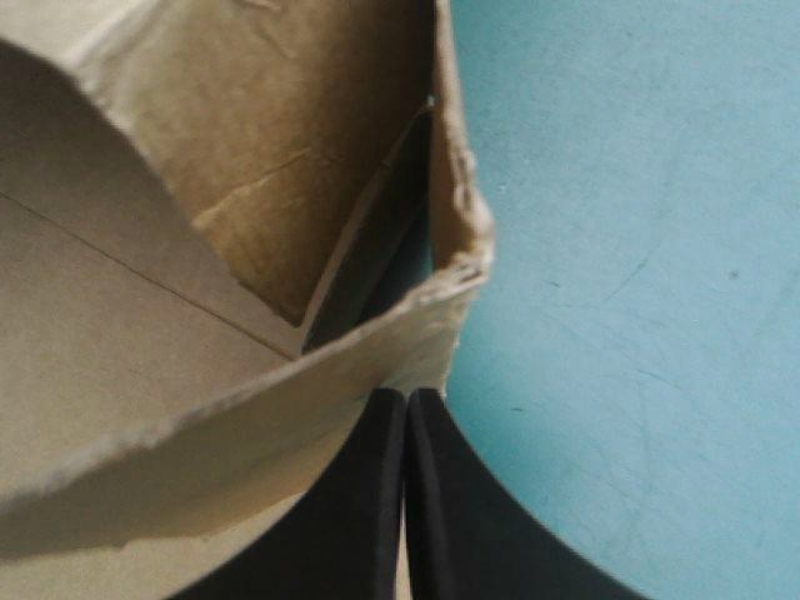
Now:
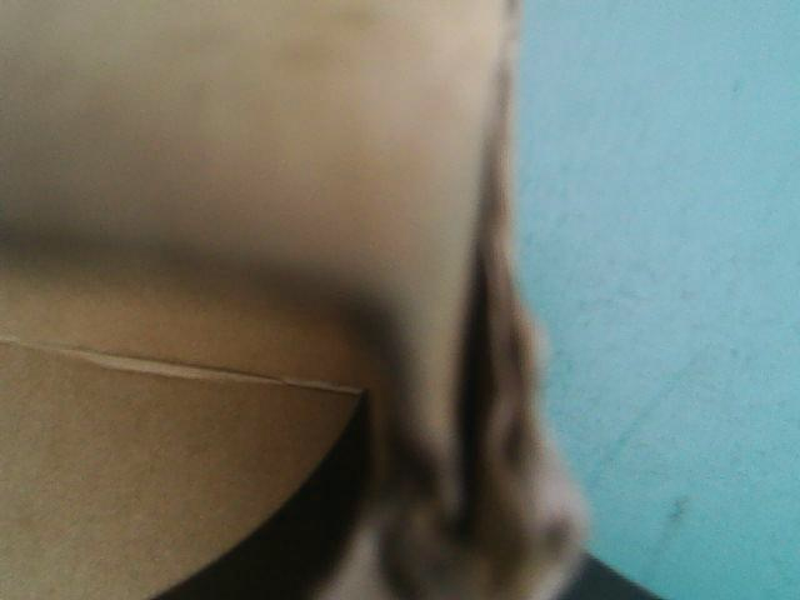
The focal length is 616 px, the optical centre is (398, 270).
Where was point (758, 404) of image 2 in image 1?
out of view
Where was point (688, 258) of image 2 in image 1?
out of view
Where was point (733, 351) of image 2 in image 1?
out of view
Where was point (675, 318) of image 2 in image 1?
out of view
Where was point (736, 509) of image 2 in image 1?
out of view
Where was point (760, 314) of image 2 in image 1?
out of view
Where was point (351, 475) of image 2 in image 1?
on the gripper
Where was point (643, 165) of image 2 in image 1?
out of view
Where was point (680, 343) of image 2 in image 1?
out of view
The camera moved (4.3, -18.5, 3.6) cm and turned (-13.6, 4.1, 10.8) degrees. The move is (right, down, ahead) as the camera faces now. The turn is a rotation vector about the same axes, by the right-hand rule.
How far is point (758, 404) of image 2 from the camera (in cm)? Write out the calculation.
Match in image 1: out of view, so can't triangulate
Depth ~ 22.0 cm
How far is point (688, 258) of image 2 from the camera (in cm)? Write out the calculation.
Match in image 1: out of view, so can't triangulate
Depth ~ 21.8 cm
